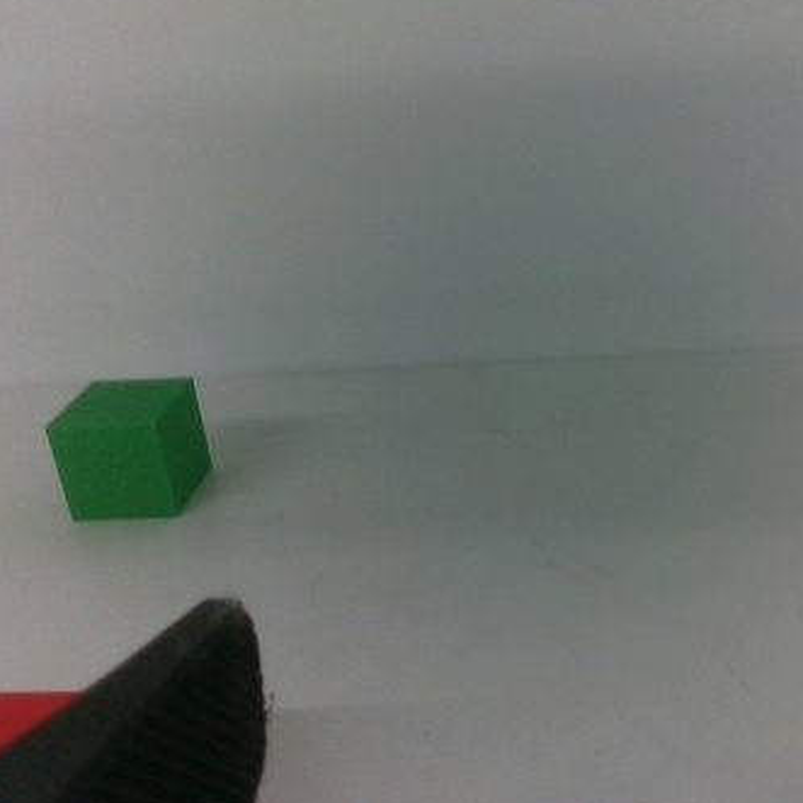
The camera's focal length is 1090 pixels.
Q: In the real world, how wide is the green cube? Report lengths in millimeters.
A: 73
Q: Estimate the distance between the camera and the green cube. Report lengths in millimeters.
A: 508
